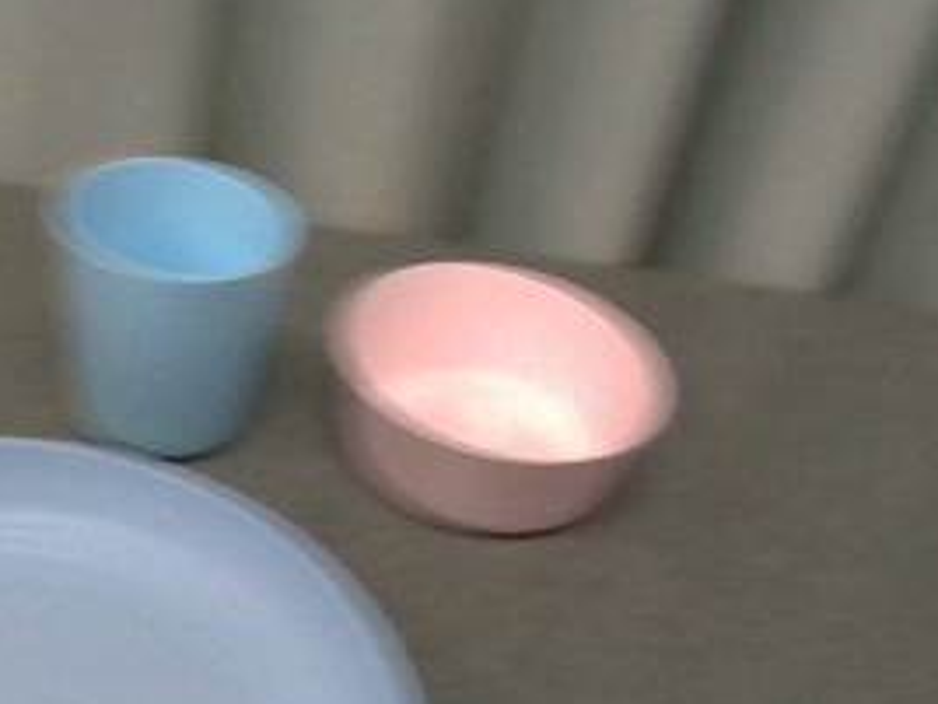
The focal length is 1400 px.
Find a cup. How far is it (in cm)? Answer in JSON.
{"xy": [204, 232], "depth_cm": 50.2}
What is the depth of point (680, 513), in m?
0.55
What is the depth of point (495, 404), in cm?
56.3
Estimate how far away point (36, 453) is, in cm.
44.3
